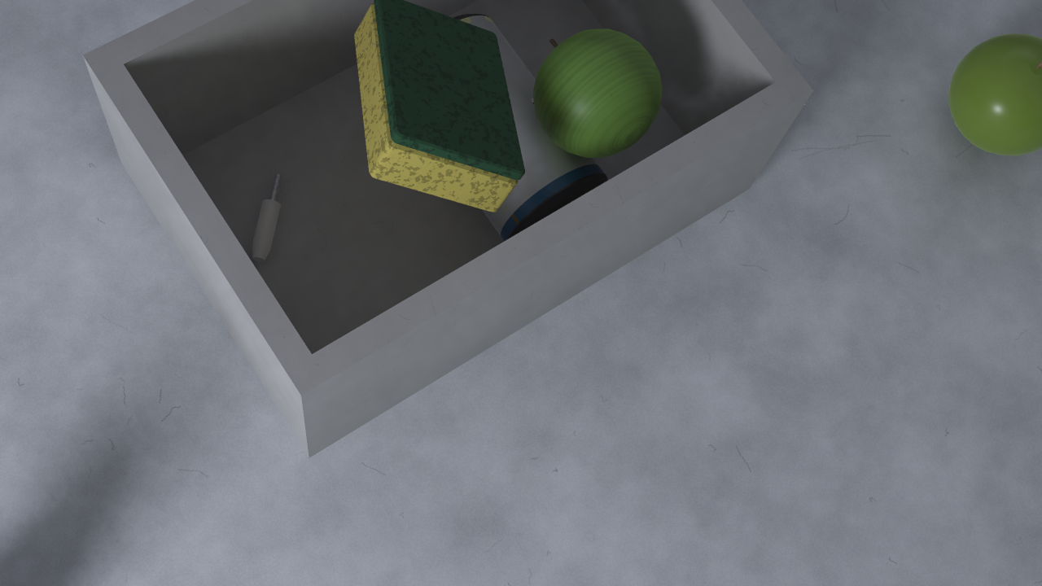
How far off is the plug at pixel x=266, y=223 from whoever took this picture? Tell me briefly.
The camera is 751 mm from the plug at pixel x=266, y=223.

Between the sponge at pixel x=436, y=105 and the surface at x=805, y=201, which is nearer the lens? Tell me briefly.
Should be the sponge at pixel x=436, y=105.

How much distance lies between the plug at pixel x=266, y=223 and the sponge at pixel x=436, y=105, point to point? Tell me briefly.
Approximately 151 mm.

So how far away from us is the surface at x=185, y=197 in this picture? Tell me briefly.
Somewhere near 636 mm.

For the surface at x=485, y=154 and the surface at x=361, y=311, which is farther from the camera? Tell me briefly.
Probably the surface at x=361, y=311.

How far off is the surface at x=286, y=138 from whoever took this picture? Tell me briefly.
Approximately 781 mm.

Check: the surface at x=255, y=19 nearer than 2000 mm to camera?
yes

Kindly provide the distance between the surface at x=185, y=197 and the surface at x=286, y=138. Tell me briefly.
That's roughly 153 mm.

